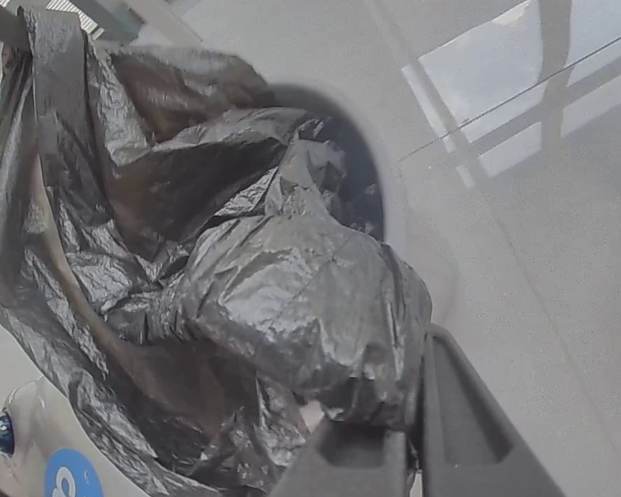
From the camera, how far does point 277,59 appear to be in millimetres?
572

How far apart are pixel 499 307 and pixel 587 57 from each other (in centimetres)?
30.2

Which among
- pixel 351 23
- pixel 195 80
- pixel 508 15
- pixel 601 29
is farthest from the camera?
pixel 351 23

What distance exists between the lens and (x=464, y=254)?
13.66 inches

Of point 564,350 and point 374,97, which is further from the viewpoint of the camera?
point 374,97

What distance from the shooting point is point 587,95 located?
0.939 feet

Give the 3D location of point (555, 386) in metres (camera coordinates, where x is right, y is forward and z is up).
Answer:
(0.208, 0.279, -0.139)

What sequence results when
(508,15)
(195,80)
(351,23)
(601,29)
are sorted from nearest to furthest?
(195,80)
(601,29)
(508,15)
(351,23)

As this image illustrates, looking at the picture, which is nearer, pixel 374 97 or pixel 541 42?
pixel 541 42

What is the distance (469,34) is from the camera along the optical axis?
37.9 cm

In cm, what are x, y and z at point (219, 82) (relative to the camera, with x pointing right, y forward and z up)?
(-4.4, 15.4, 7.2)

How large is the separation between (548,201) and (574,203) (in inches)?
1.04

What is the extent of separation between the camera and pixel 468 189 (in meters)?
0.356

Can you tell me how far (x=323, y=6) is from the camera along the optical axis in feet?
1.775

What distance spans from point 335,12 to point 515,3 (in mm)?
304

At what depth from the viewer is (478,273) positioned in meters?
0.336

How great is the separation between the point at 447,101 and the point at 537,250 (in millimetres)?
207

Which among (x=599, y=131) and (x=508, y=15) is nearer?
(x=599, y=131)

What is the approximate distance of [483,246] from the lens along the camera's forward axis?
338mm

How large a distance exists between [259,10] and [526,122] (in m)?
0.587

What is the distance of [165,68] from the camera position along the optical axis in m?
0.155

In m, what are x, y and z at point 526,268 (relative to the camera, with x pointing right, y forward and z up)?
(0.202, 0.309, -0.029)
